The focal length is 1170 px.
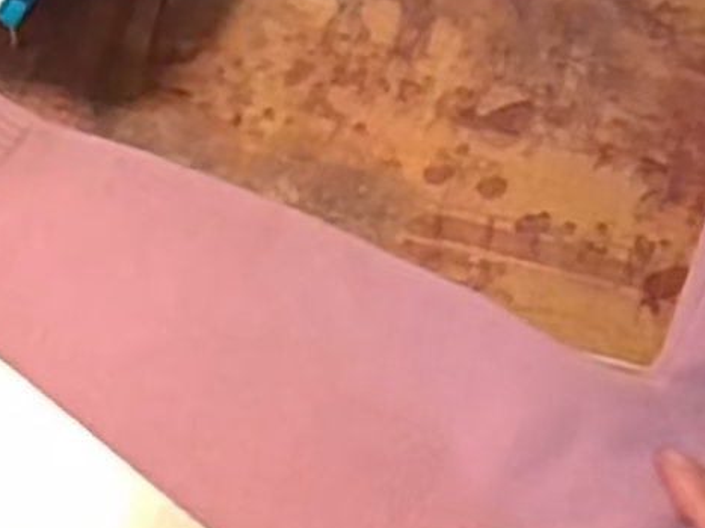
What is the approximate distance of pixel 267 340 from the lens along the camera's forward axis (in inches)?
15.30

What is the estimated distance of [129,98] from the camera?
17.48 inches

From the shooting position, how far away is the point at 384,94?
442mm

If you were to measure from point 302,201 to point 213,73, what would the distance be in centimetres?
6.7

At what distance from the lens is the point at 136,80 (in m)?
0.448

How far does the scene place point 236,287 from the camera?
39.8 centimetres

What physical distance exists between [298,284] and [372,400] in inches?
1.91

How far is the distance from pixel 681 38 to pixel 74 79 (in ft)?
0.768

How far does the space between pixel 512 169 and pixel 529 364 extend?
0.085 meters

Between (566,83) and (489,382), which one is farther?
(566,83)

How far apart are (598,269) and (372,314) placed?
8.1cm

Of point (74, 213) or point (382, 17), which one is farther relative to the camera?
point (382, 17)

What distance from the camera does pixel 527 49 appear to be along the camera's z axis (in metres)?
0.447

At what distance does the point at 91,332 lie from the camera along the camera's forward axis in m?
0.392

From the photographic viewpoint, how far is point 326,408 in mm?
376

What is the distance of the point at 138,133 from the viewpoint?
0.435 m

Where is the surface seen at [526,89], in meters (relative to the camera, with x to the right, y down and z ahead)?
(0.066, -0.066, 0.439)

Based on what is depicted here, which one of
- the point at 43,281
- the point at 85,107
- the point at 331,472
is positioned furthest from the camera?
the point at 85,107

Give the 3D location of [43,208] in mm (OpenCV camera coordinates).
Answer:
(-107, -19, 417)

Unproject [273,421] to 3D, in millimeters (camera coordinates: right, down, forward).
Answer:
(-25, 50, 376)

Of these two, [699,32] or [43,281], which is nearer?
[43,281]

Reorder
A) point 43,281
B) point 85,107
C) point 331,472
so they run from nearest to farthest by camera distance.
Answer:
point 331,472, point 43,281, point 85,107

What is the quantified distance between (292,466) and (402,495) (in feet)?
0.117
